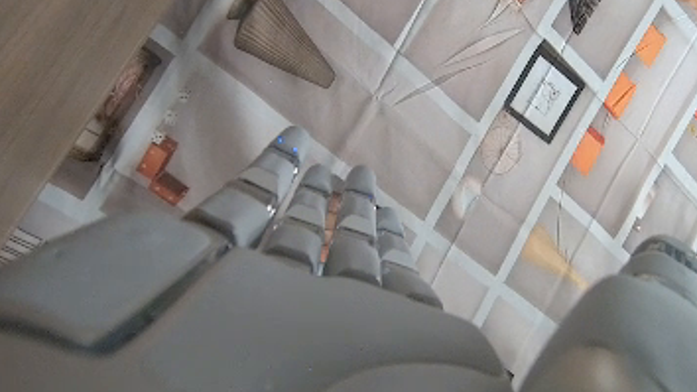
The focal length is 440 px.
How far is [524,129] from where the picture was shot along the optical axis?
608 mm

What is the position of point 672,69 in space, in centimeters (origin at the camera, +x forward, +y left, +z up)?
(64.2, -53.4, 19.2)

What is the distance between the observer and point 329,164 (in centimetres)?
56.5

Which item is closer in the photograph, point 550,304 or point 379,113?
point 379,113

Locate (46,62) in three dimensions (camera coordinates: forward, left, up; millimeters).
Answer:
(338, 206, 87)

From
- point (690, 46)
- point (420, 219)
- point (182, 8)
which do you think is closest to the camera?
point (182, 8)

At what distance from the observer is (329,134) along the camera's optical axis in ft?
1.842

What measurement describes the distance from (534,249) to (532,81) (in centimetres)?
23.2

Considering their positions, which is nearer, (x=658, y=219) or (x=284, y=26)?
(x=284, y=26)

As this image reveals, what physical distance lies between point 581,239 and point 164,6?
627 millimetres

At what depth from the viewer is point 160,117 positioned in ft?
1.729

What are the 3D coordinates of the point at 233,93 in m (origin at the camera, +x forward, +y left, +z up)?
(0.536, 0.130, 0.112)

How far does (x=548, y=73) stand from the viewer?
0.605 metres

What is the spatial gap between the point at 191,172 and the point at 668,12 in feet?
2.439

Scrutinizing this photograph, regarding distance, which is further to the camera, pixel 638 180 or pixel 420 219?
pixel 638 180

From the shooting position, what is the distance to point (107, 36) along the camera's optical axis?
0.400 meters

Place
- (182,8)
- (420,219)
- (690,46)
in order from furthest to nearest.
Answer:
(690,46), (420,219), (182,8)

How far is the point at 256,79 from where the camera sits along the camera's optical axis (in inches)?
21.22

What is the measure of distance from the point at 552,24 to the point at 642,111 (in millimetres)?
210

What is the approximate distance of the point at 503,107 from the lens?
59.8 cm

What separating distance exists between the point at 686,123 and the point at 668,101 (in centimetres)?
5.3

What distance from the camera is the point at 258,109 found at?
0.542 meters

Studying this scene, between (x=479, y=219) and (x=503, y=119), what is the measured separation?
0.453 feet
